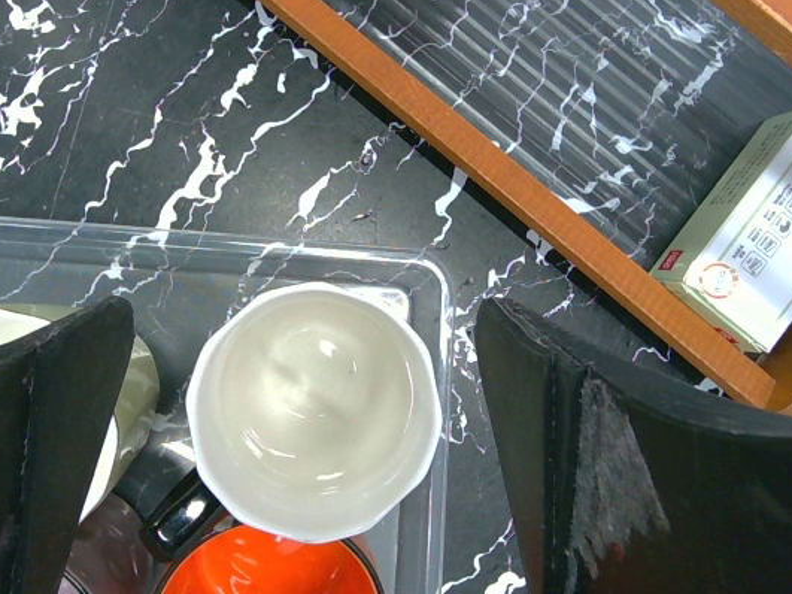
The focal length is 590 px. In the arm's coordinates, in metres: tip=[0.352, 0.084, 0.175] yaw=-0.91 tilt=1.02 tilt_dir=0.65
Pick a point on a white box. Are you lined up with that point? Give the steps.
White box: pixel (737, 261)
Going straight down, the gripper lands at: (302, 311)
Gap right in the picture ≈ 0.209 m
Gap up in the picture ≈ 0.025 m
Picture right, in the arm's axes = (cos(yaw), sin(yaw)) = (cos(-0.91), sin(-0.91)) = (0.614, -0.790)
Picture up, in the arm's axes = (-sin(yaw), cos(yaw)) = (0.790, 0.614)
Move = gap right × picture right + gap up × picture up = 0.209 × (0.614, -0.790) + 0.025 × (0.790, 0.614) = (0.148, -0.150) m
Goal = tip + move = (0.352, 0.084) + (0.148, -0.150) = (0.500, -0.066) m
Distance to move = √(0.148² + (-0.150)²) = 0.211 m
Lined up (within 0.02 m)? 0.211 ≥ 0.02, so no
